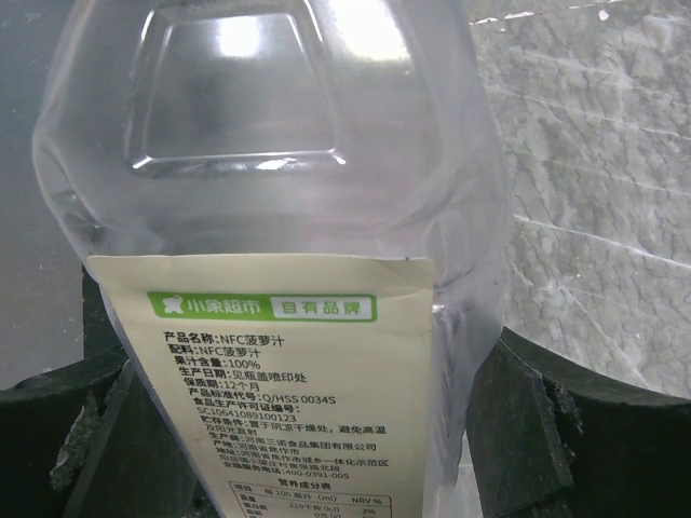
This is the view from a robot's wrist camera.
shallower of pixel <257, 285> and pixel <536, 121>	pixel <257, 285>
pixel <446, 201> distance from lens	11.2 inches
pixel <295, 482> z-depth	3.4 inches
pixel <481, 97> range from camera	11.3 inches
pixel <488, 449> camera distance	3.9 inches
